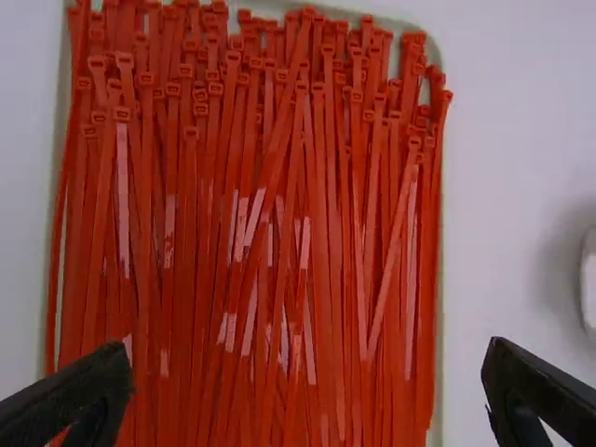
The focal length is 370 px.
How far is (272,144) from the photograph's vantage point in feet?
0.781

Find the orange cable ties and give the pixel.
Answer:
[252,234]

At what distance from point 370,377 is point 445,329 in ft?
0.244

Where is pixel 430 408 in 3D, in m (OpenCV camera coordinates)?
(0.093, 0.135, 0.268)

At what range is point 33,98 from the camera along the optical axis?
21.9 cm

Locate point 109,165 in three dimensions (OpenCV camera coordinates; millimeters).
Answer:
(-118, -37, 217)

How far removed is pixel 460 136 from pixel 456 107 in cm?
2.4

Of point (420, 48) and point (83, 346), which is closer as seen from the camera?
point (83, 346)

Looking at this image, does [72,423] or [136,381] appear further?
[136,381]

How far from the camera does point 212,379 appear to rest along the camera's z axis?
0.227 m

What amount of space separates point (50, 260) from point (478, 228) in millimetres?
303

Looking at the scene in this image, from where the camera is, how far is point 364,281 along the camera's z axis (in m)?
0.253

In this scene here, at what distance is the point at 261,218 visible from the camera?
235mm

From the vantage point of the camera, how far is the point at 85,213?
0.215m

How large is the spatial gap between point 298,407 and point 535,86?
0.331m

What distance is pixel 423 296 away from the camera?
0.267m

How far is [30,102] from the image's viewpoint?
0.218m

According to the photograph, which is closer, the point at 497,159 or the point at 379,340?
the point at 379,340
